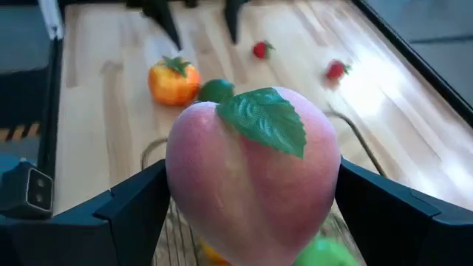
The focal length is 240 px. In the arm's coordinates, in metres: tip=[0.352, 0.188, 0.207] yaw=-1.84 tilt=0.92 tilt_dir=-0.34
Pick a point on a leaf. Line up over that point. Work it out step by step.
Leaf: pixel (267, 117)
Spot straight below the gripper: (258, 172)
Offset right in the image ≈ -0.003 m
Offset up in the image ≈ 0.006 m
Image right, in the arm's axes = (cos(yaw), sin(yaw)) = (cos(-1.84), sin(-1.84)) = (-0.266, -0.964)
Image up, in the arm's axes = (-sin(yaw), cos(yaw)) = (0.964, -0.266)
Move = offset right × image right + offset up × image up = -0.003 × (-0.266, -0.964) + 0.006 × (0.964, -0.266) = (0.007, 0.001) m
New position = tip + move = (0.352, 0.188) + (0.007, 0.001) = (0.359, 0.189) m
Length of the move = √(0.007² + 0.001²) = 0.007 m
Lined up before moving (within 0.02 m)? 0.007 < 0.02, so yes
